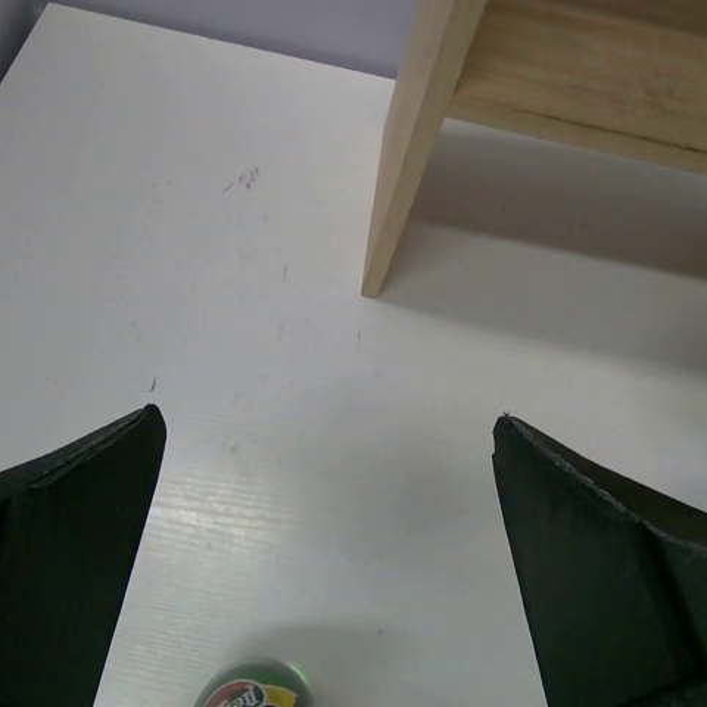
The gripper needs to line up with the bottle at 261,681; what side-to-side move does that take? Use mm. 38 mm left
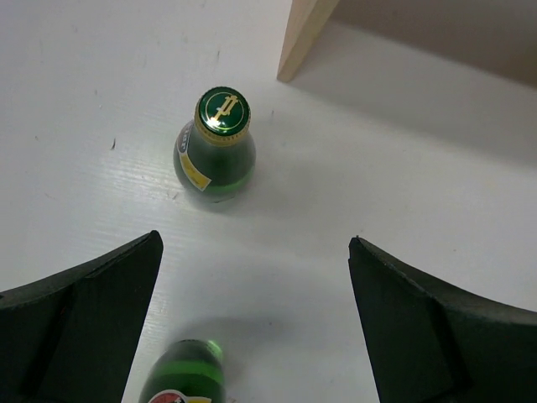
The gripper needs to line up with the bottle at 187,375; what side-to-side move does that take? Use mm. 55 mm left
